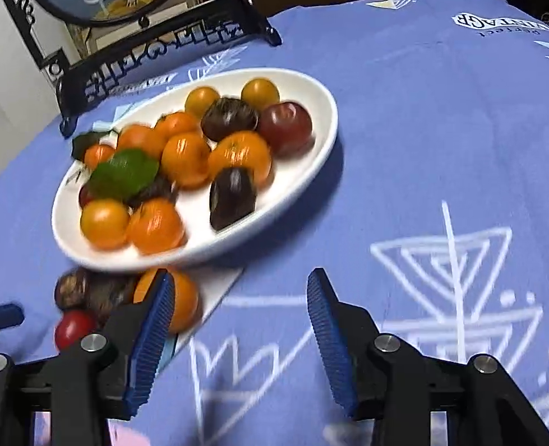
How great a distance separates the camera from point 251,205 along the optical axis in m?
0.20

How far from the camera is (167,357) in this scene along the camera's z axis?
7.08 inches

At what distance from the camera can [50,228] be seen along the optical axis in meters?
0.30

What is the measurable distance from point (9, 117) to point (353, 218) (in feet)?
4.96

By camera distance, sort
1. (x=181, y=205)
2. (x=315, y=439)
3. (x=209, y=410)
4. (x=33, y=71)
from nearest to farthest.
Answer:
(x=315, y=439), (x=209, y=410), (x=181, y=205), (x=33, y=71)

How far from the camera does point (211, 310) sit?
0.20 meters

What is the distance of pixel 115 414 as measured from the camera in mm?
65

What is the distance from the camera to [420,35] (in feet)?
1.23

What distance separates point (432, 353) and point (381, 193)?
0.374 ft

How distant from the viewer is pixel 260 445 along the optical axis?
134mm

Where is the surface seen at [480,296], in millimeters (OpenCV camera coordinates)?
(107, 40, 154)

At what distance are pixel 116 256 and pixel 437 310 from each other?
0.21m

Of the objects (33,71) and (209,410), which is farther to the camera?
(33,71)

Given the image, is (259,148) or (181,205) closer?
(259,148)

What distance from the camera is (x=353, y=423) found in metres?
0.13

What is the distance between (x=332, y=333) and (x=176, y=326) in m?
0.11

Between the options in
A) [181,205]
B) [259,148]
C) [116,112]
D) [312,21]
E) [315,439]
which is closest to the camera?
[315,439]

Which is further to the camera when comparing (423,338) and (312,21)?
(312,21)

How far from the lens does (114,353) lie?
0.08 metres

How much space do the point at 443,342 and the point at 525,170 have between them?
13.8 cm

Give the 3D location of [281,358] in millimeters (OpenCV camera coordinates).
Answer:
(5, 68, 165)

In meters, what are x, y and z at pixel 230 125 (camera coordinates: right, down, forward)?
(-0.033, -0.073, 0.251)

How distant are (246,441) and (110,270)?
125 millimetres
